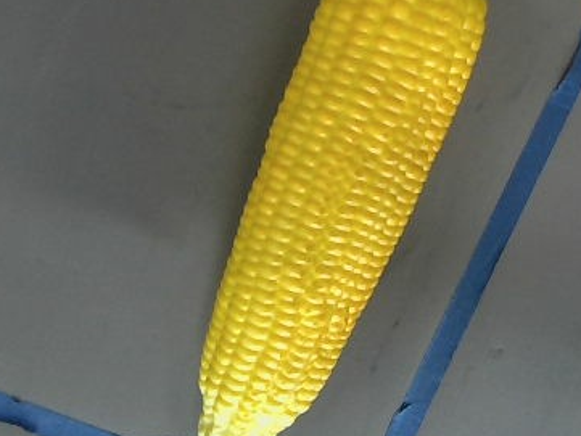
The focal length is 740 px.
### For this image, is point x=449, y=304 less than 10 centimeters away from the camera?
no

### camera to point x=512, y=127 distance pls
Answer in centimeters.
25.4

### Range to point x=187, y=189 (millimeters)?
253

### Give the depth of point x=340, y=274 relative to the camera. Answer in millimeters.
218

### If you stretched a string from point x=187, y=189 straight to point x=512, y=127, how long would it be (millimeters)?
114

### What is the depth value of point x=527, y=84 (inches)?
9.9

